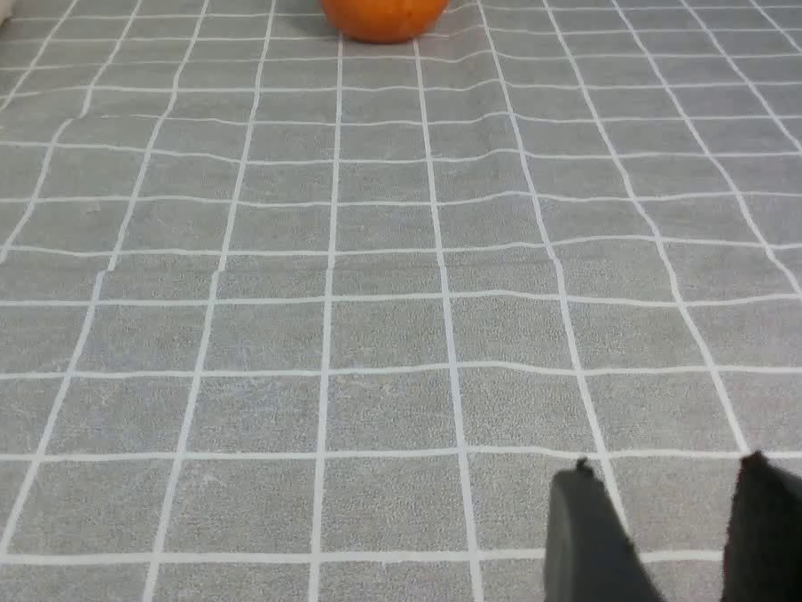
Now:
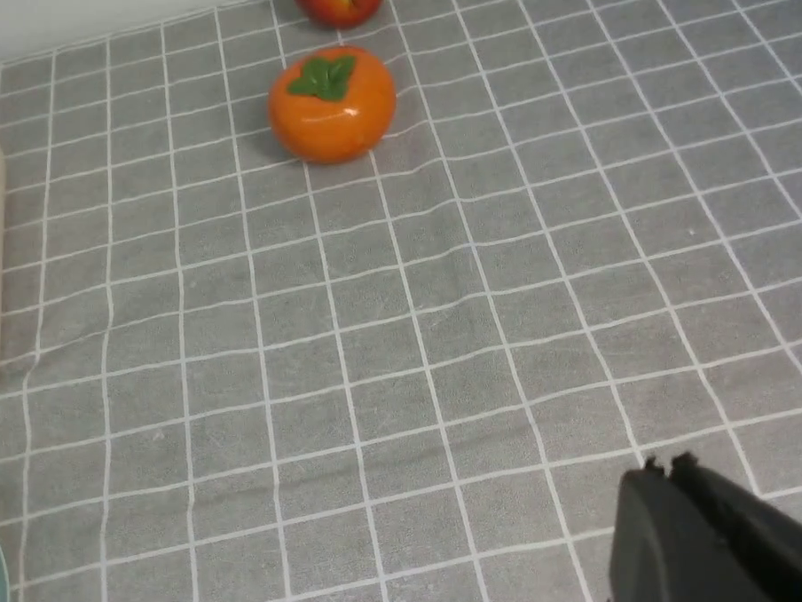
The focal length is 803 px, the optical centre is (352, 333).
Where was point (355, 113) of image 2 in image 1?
out of view
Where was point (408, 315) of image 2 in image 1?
[423, 160]
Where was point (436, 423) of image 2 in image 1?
[433, 248]
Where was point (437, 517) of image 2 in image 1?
[414, 323]
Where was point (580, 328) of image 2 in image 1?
[626, 196]
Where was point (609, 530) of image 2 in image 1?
[635, 371]
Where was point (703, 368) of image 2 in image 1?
[772, 248]
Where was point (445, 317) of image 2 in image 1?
[466, 167]
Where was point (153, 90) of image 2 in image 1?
out of view
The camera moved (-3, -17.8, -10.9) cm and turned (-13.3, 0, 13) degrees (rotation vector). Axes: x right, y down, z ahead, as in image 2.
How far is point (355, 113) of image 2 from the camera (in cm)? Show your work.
Match in image 1: out of view, so can't triangulate
Depth by eye ≈ 53.3 cm
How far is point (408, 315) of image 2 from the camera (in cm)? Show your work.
Match in image 1: (423, 160)
Lens distortion: small
With the camera's turn undone = (423, 160) rotated by (13.3, 0, -13) degrees = (362, -61)
Disparity in y = -61 - 315 = -376 px
Pixels from centre = -61 - 333 = -394 px
Depth = (focal length · move down - pixels from centre · move ahead) / disparity = (803 · (-17.8) - (-394) · (-10.9)) / (-376) = (-14293.4 - 4294.6) / (-376) = -18588 / (-376) = 49.4 cm
